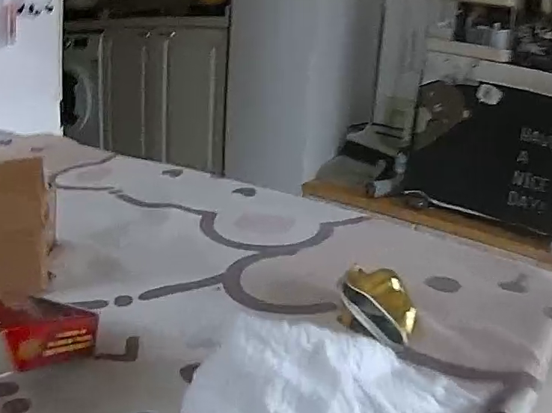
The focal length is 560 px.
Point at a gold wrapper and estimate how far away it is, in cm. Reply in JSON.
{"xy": [378, 302], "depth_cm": 32.4}
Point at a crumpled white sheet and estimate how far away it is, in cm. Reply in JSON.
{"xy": [316, 399], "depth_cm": 21.5}
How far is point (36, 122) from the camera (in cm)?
124.2
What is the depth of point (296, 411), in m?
0.214
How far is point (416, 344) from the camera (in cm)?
31.8
